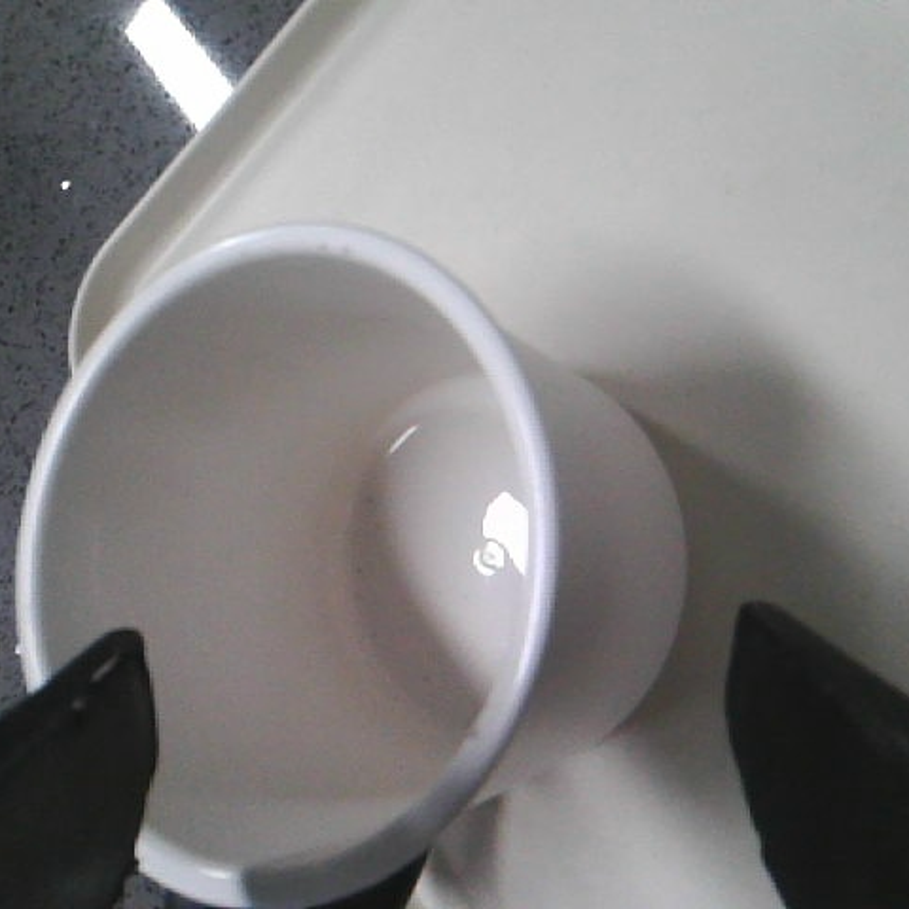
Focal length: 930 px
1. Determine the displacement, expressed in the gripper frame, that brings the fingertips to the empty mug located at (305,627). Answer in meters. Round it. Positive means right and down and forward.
[-0.03, 0.04, 0.08]
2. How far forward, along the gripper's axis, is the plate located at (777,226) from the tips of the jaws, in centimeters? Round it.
10
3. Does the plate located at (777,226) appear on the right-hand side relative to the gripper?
yes
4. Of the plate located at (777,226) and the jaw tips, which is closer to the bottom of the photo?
the jaw tips
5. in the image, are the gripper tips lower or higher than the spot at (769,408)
lower
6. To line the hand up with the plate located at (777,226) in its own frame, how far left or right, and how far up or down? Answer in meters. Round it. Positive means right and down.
[0.07, -0.04]
